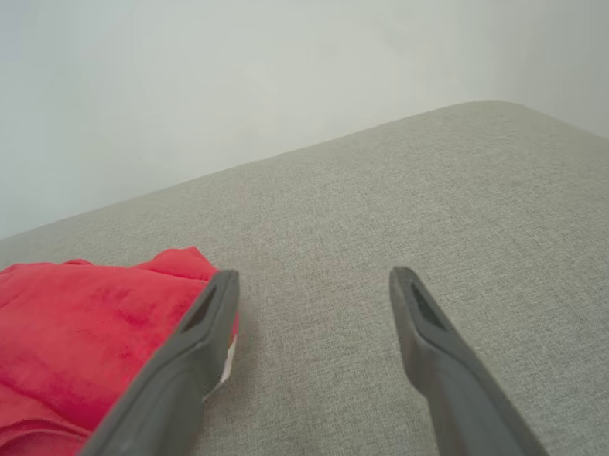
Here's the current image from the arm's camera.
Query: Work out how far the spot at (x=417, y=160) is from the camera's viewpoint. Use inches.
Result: That's 13.9 inches.
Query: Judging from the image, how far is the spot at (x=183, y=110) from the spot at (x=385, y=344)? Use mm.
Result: Best guess: 529 millimeters.
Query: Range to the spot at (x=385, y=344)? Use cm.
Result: About 19.3 centimeters from the camera.
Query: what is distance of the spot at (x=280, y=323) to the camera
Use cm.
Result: The spot at (x=280, y=323) sits about 22.1 centimeters away.
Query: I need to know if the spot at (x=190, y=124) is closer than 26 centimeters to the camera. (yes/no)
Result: no
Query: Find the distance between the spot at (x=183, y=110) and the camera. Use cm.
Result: Looks like 60.7 centimeters.
